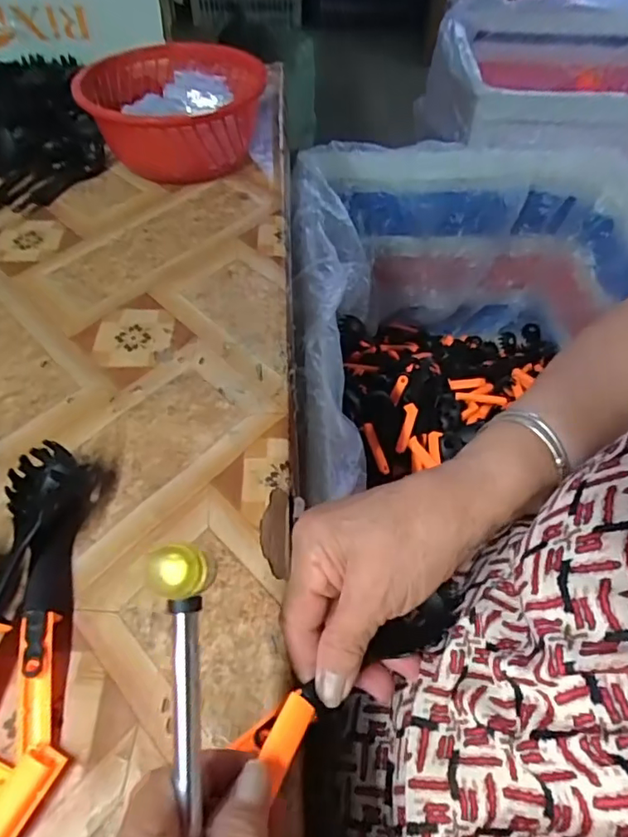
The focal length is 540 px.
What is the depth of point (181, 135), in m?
0.531
